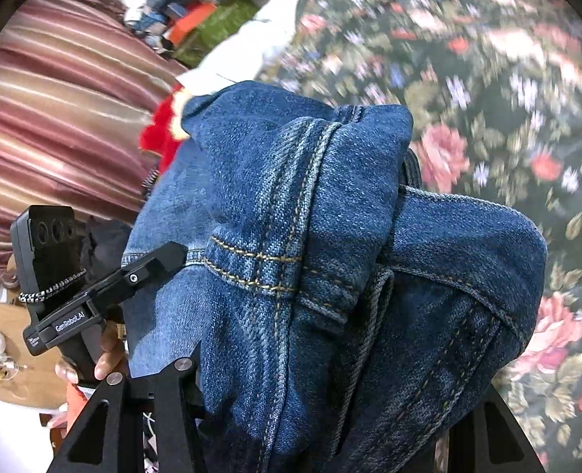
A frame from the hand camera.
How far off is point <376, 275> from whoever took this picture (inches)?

about 3.4 inches

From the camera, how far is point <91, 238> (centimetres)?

about 101.9 centimetres

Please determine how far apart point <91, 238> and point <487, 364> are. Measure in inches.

about 59.6 inches

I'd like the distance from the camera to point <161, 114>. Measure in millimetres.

about 444 millimetres

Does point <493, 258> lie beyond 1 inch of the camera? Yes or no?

yes

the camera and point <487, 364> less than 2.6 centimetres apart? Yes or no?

no

